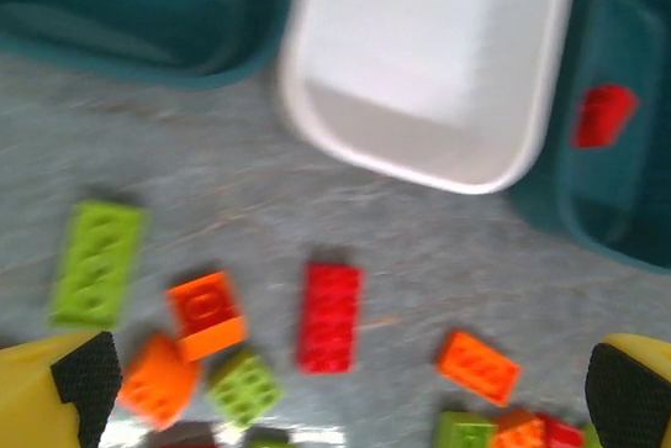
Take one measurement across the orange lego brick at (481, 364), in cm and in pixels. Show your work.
Real span ≈ 3.1 cm
Endpoints: (469, 388), (490, 349)
Apparent span = √((490 − 469)² + (388 − 349)²) = 44 px
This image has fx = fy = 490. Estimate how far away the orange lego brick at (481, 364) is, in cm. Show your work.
Depth = focal length × real span / apparent span = 490 × 3.1 / 44 = 34.5 cm
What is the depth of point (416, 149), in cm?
33.3
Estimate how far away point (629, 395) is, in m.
0.080
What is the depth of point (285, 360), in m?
0.298
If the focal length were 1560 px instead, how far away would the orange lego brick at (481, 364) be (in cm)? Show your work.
Depth = focal length × real span / apparent span = 1560 × 3.1 / 44 = 109.9 cm
